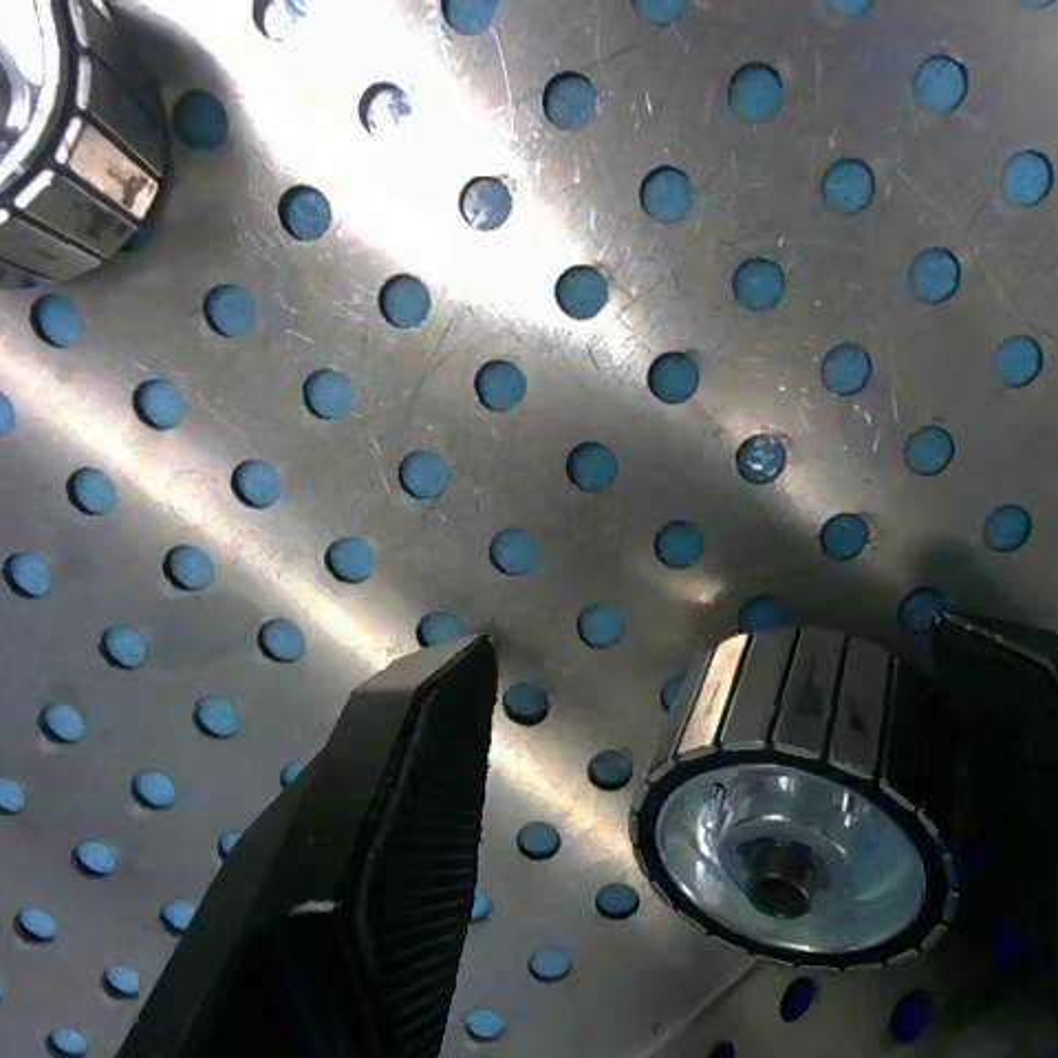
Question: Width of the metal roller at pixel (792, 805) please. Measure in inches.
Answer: 1.4

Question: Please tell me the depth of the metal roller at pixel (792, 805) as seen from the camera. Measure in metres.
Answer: 0.095

